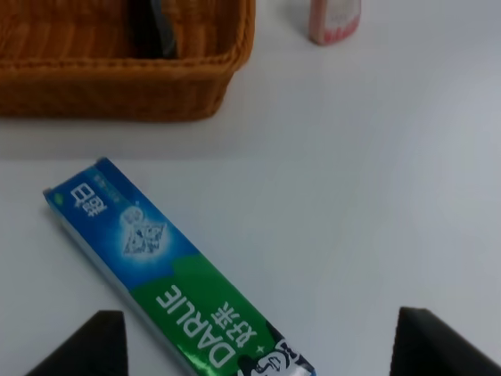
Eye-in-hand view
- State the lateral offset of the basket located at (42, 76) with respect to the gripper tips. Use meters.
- Left 0.162 m
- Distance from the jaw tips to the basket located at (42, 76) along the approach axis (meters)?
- Approx. 0.337 m
